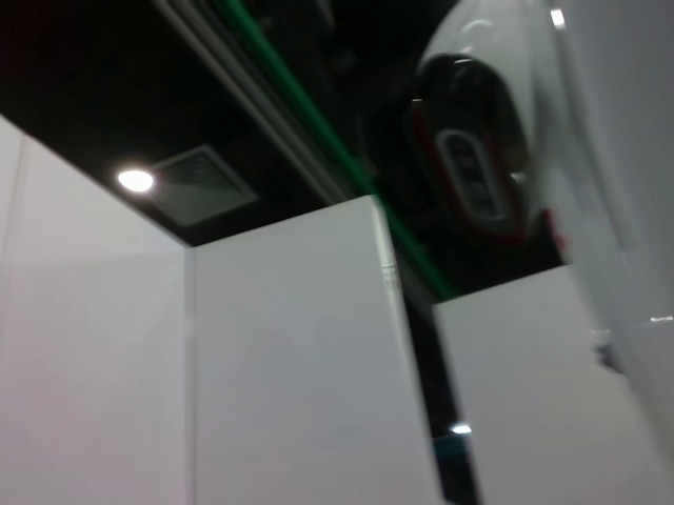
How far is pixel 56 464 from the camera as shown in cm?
80.9

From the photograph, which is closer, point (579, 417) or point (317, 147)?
point (579, 417)

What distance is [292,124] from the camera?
9.261 feet

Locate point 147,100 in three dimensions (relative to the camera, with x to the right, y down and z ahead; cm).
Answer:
(-79.8, -68.1, 282.3)

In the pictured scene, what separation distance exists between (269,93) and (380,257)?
1.745 m

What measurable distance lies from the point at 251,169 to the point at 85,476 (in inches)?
97.19

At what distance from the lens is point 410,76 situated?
3.123 metres

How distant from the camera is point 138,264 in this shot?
1116 mm

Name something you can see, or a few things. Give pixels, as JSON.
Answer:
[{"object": "ceiling light", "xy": [135, 179]}]

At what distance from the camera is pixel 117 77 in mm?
2716

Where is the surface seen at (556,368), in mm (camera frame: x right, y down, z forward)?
(516, 259, 1476)

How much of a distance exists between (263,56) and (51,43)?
84.8cm

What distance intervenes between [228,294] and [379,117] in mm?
2311

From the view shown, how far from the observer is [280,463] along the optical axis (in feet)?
3.300

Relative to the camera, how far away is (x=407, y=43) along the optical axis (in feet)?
9.781

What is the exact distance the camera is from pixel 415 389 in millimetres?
1001

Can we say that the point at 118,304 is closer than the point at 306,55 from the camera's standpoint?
Yes

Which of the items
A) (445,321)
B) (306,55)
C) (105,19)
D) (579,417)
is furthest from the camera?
(306,55)
